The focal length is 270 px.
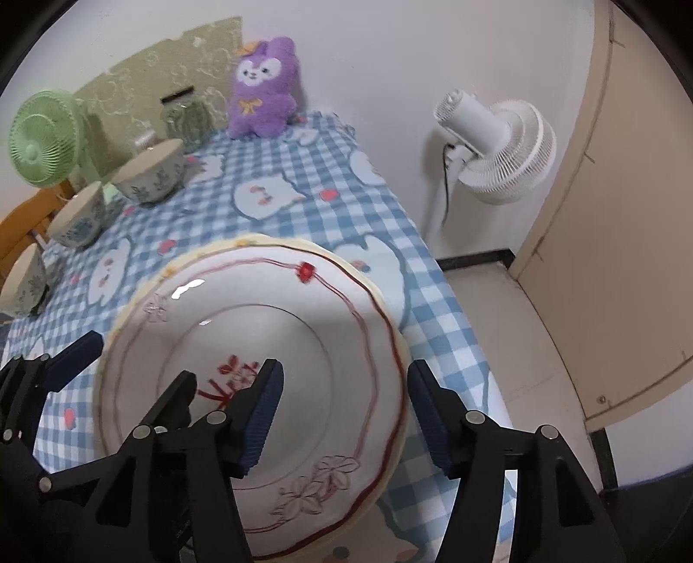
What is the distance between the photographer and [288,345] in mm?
152

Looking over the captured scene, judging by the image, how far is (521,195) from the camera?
438mm

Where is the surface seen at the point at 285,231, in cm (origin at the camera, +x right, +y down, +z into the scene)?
(-5.6, -6.4, 24.7)

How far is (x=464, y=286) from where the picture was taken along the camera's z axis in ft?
3.664

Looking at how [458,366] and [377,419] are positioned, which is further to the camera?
[458,366]

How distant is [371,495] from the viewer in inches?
3.51

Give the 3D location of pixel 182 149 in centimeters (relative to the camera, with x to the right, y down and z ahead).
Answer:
(-22.9, -20.9, 28.2)

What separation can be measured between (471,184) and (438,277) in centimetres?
43.5

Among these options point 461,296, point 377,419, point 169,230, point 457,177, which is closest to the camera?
point 377,419

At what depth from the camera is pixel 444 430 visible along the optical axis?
0.071 m

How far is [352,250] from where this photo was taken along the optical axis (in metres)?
0.234

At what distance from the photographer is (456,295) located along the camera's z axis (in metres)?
1.092

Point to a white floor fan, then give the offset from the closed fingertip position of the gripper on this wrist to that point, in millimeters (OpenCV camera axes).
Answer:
(498, 143), offset (328, -366, 300)

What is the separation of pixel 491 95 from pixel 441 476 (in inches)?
33.50

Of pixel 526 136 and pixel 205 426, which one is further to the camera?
pixel 526 136

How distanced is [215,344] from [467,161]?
615mm

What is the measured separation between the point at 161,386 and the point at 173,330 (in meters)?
0.039

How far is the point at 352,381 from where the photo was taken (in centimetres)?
12.8
